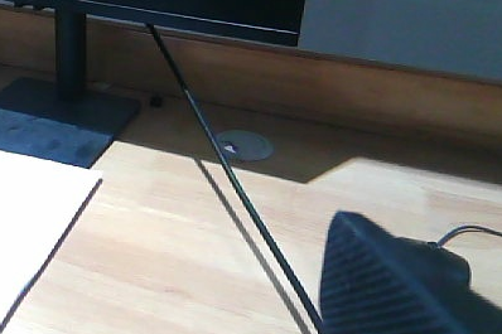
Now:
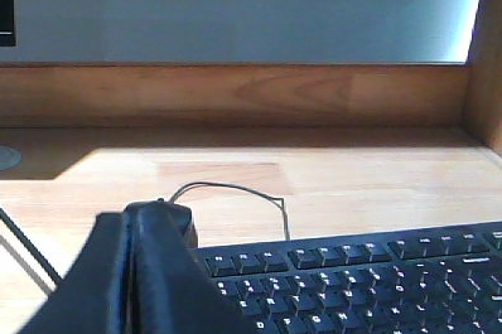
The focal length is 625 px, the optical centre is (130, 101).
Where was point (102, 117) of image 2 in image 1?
[366, 121]
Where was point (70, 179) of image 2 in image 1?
[323, 187]
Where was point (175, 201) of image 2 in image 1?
[446, 244]
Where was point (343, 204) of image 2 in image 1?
out of view
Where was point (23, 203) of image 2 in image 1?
[273, 204]
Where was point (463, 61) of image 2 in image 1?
out of view
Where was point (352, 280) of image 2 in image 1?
out of view
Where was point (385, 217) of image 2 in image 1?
out of view
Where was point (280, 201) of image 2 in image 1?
out of view
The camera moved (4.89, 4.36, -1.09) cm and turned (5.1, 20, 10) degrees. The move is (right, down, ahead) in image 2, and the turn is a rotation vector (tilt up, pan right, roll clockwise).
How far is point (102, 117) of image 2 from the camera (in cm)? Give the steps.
In image 1: (366, 121)
Lens distortion: small
Corrected for the turn = (366, 121) rotated by (-5.1, -20, -10) degrees = (143, 154)
Disparity in x = 143 - 102 = 41 px
Pixels from centre = 143 - 130 = 13 px
Depth = (focal length * move right - pixels from centre * move ahead) / disparity = (625 * 4.89 - 13 * (-1.09)) / 41 = (3056.25 - (-14.17)) / 41 = 3070.42 / 41 = 74.9 cm
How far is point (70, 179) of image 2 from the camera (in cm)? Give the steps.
In image 1: (323, 187)
Lens distortion: small
Corrected for the turn = (323, 187) rotated by (-5.1, -20, -10) degrees = (117, 224)
Disparity in x = 117 - 70 = 47 px
Pixels from centre = 117 - 130 = -13 px
Depth = (focal length * move right - pixels from centre * move ahead) / disparity = (625 * 4.89 - (-13) * (-1.09)) / 47 = (3056.25 - 14.17) / 47 = 3042.08 / 47 = 64.7 cm
